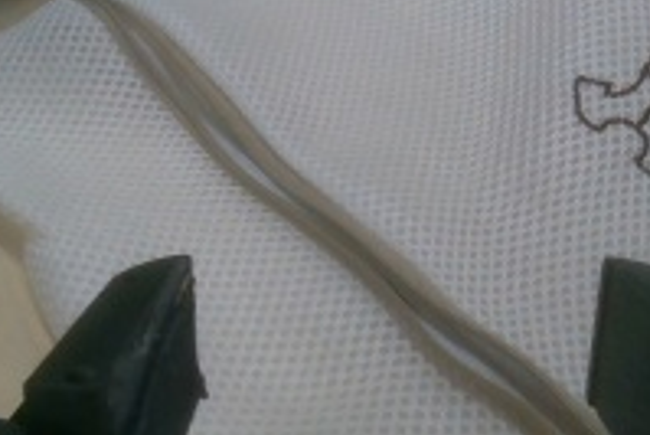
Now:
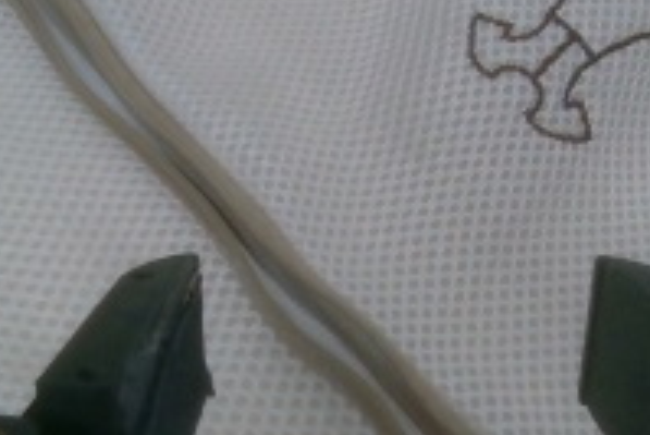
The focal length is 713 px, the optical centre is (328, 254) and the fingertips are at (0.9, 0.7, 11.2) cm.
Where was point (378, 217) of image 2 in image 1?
[513, 262]
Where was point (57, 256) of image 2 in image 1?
[238, 317]
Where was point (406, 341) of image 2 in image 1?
[555, 369]
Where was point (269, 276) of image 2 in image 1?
[427, 322]
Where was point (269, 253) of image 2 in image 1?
[424, 302]
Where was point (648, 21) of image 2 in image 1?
out of view
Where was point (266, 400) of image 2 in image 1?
[437, 428]
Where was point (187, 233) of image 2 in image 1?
[348, 289]
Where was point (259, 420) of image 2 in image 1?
out of view
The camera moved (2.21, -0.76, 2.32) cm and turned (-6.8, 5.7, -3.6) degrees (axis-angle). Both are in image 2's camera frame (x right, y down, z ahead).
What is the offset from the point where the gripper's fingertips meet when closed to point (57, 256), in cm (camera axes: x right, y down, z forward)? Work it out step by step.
In image 1: (238, 317)
Lens distortion: small
Corrected for the turn = (238, 317) rotated by (6.8, -5.7, 3.6) degrees = (164, 224)
Parallax in x = 164 - 57 = 107 px
Pixels from centre = 164 - 328 = -164 px
Depth = (focal length * move right - pixels from centre * move ahead) / parallax = (713 * 2.21 - (-164) * 2.32) / 107 = (1575.73 - (-380.48)) / 107 = 1956.21 / 107 = 18.3 cm
Right of the camera = (x - centre x) * depth / focal length = (57 - 328) * 18.3 / 713 = -7.0 cm
Down from the camera = (y - centre y) * depth / focal length = (256 - 254) * 18.3 / 713 = 0.1 cm
Offset = (right, down, depth) - fingertips = (-7.0, 0.1, 18.3) - (0.9, 0.7, 11.2) = (-7.9, -0.6, 7.1) cm
If I closed now, would that point be between the fingertips? no
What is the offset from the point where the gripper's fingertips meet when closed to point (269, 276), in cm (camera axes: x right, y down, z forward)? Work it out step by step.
In image 1: (427, 322)
Lens distortion: small
Corrected for the turn = (427, 322) rotated by (6.8, -5.7, 3.6) degrees = (353, 241)
Parallax in x = 353 - 269 = 84 px
Pixels from centre = 353 - 328 = 25 px
Depth = (focal length * move right - pixels from centre * move ahead) / parallax = (713 * 2.21 - 25 * 2.32) / 84 = (1575.73 - 58) / 84 = 1517.73 / 84 = 18.1 cm
Right of the camera = (x - centre x) * depth / focal length = (269 - 328) * 18.1 / 713 = -1.5 cm
Down from the camera = (y - centre y) * depth / focal length = (276 - 254) * 18.1 / 713 = 0.6 cm
Offset = (right, down, depth) - fingertips = (-1.5, 0.6, 18.1) - (0.9, 0.7, 11.2) = (-2.4, -0.1, 6.9) cm
If I closed now, would that point be between the fingertips? no
